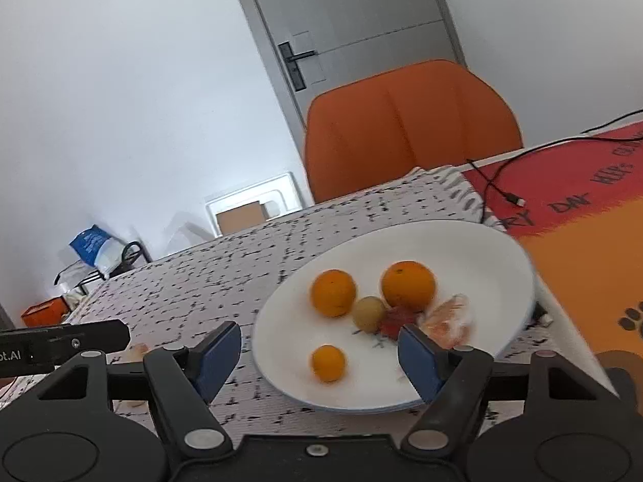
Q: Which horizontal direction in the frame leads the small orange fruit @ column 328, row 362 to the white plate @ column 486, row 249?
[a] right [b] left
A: a
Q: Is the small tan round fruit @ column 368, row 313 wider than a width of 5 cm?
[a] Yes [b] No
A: b
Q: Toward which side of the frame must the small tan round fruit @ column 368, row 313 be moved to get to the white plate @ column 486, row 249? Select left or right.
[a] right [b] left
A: a
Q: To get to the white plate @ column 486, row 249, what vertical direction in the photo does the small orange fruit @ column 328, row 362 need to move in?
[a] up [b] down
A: a
